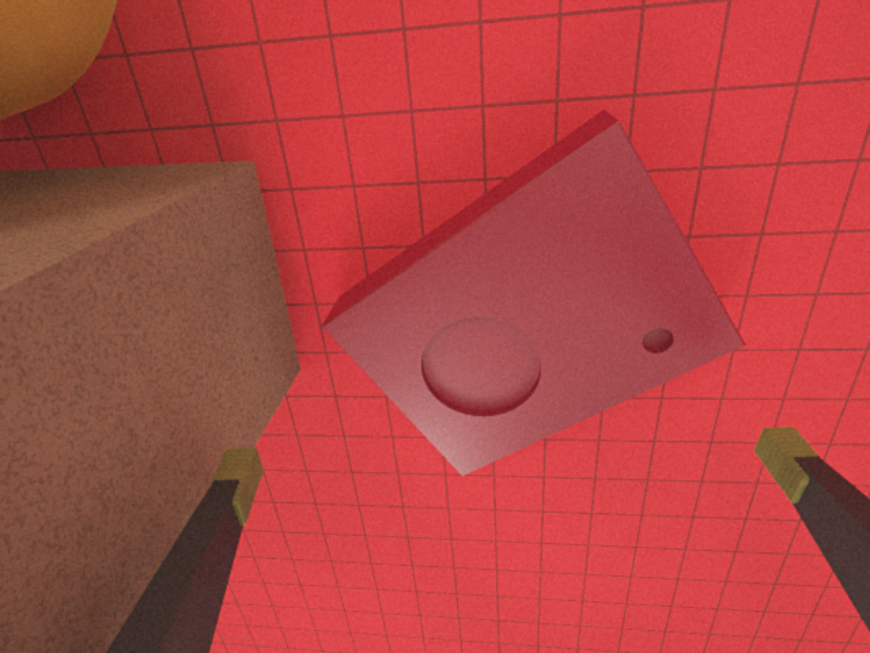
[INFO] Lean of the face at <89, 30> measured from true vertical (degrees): 8
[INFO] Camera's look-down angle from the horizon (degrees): 60
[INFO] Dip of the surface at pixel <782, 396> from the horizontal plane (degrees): 0
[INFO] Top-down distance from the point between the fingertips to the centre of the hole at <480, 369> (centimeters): 0.8
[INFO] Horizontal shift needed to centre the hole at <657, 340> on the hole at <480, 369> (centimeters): 4.6
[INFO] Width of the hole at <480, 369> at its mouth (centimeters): 3.3
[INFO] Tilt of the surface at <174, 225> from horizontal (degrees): 90
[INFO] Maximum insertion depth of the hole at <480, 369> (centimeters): 0.3
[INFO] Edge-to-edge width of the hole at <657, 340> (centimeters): 0.8
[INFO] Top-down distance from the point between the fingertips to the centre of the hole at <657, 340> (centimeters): 3.9
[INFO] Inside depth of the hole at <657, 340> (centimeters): 0.3
